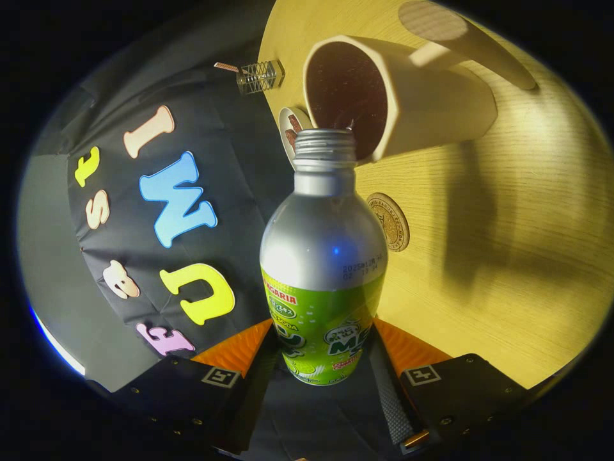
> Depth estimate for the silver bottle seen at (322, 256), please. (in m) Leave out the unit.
0.078
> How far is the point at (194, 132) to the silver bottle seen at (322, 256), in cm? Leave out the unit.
84.0
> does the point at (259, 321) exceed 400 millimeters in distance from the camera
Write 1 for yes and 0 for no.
1
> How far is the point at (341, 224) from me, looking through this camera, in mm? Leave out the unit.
81
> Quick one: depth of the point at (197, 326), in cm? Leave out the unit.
78.1
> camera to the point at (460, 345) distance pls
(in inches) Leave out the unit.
7.5
